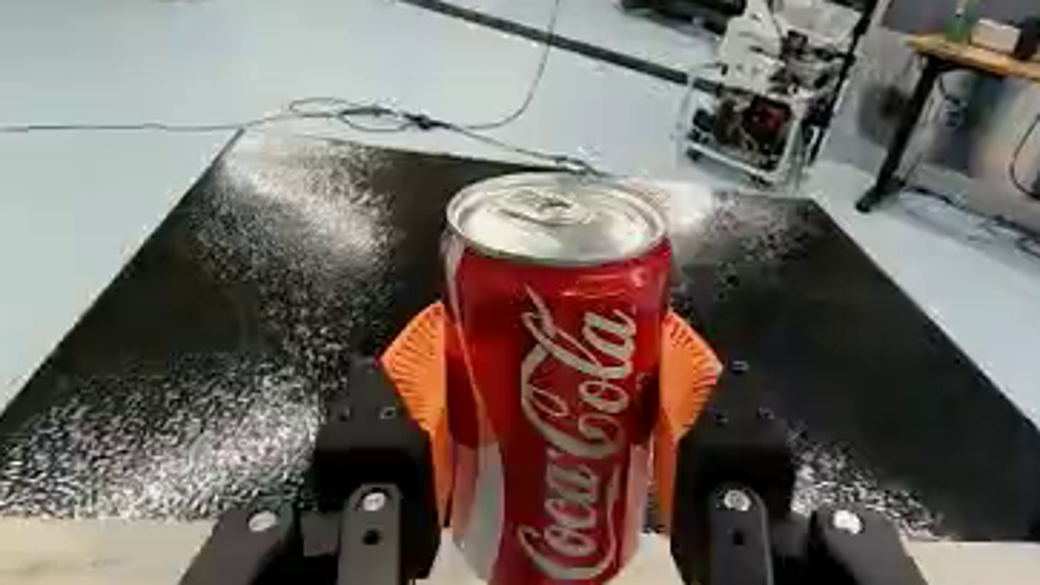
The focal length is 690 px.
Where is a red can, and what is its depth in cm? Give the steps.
Location: (562, 477)
Opposite edges: (448, 385), (657, 385)
Size in the image = 657 - 448 = 209 px
True size ~ 5.1 cm
Distance from the camera = focal length * true size / size in the image = 690 * 5.1 / 209 = 16.8 cm
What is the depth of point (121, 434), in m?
0.272
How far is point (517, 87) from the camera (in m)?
3.457
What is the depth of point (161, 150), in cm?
210.9
